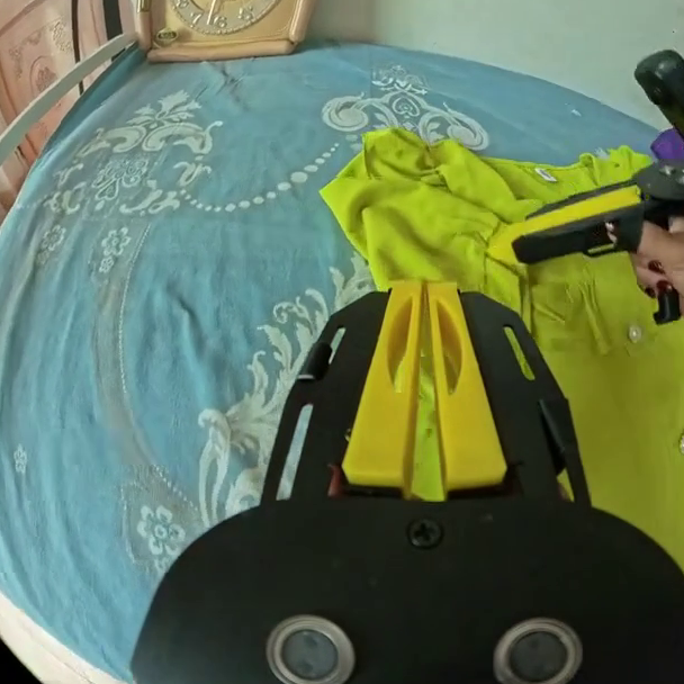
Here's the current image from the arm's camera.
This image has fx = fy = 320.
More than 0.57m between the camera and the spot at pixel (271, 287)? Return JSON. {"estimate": false}
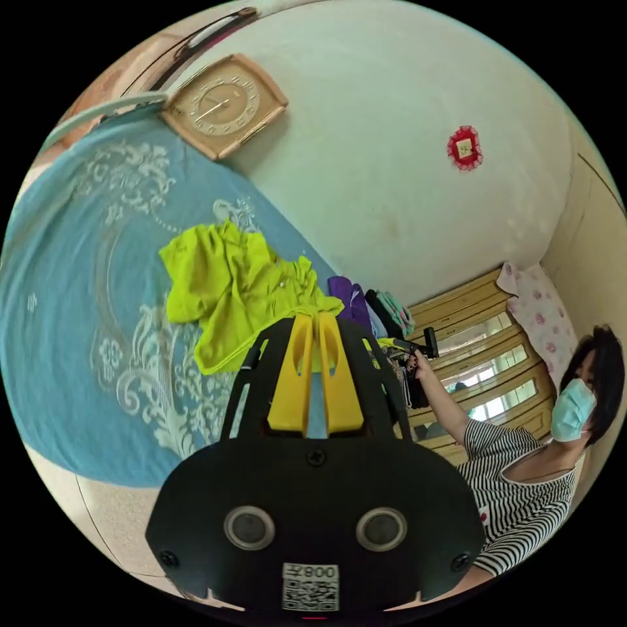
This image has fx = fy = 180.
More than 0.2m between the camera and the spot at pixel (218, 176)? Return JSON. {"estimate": true}
